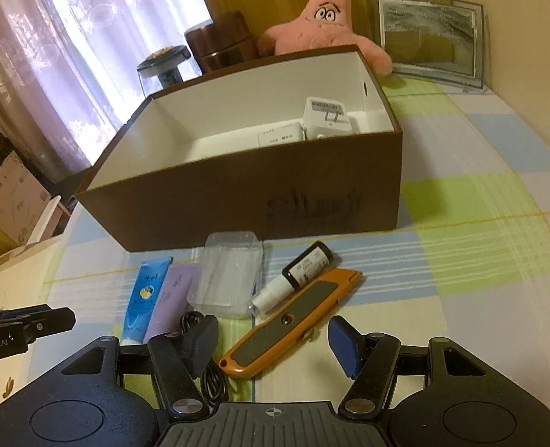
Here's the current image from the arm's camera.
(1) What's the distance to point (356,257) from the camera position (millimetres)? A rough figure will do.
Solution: 277
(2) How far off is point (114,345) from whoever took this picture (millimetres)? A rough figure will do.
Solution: 76
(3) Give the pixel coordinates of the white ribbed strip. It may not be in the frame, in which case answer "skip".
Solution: skip
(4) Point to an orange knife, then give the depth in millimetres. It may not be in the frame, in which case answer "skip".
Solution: (294,319), 235 millimeters
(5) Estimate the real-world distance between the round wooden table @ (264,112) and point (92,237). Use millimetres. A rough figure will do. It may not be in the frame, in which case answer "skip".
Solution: skip
